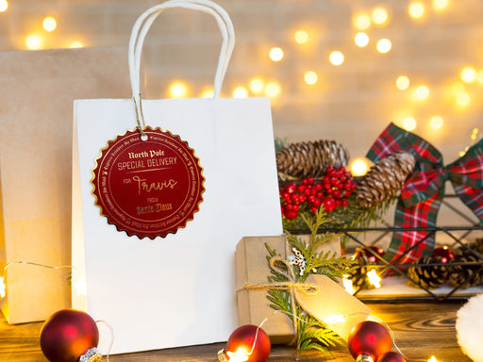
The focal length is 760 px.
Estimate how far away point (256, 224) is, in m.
0.79
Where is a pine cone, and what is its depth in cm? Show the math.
Pixel: (311, 158)
Opposite edges: (276, 163), (348, 153)
Size in pixels = √((348 − 276)² + (163 − 153)²) = 73 px
Real size ≈ 8.7 cm
Depth = focal length × real size / size in pixels = 760 × 8.7 / 73 = 90.6 cm
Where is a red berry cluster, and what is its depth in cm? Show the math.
Pixel: (317, 192)
Opposite edges: (281, 205), (353, 181)
Size in pixels = √((353 − 281)² + (205 − 181)²) = 76 px
Real size ≈ 8.7 cm
Depth = focal length × real size / size in pixels = 760 × 8.7 / 76 = 87.0 cm
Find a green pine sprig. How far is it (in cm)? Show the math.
Pixel: (316, 266)
Opposite edges: (307, 349), (308, 217)
Size in pixels = √((308 − 307)² + (349 − 217)²) = 132 px
Real size ≈ 12.7 cm
Depth = focal length × real size / size in pixels = 760 × 12.7 / 132 = 73.1 cm
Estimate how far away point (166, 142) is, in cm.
77.2
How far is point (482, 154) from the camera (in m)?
0.89
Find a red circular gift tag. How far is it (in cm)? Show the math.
Pixel: (148, 183)
Opposite edges: (92, 170), (202, 197)
Size in pixels = √((202 − 92)² + (197 − 170)²) = 113 px
Real size ≈ 11.4 cm
Depth = focal length × real size / size in pixels = 760 × 11.4 / 113 = 76.7 cm
